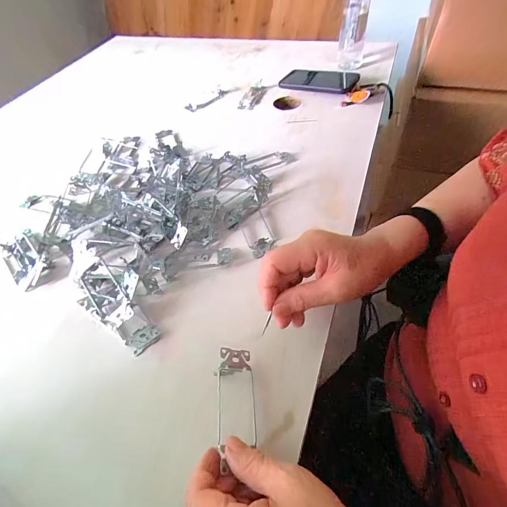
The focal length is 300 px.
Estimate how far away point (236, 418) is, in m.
0.273
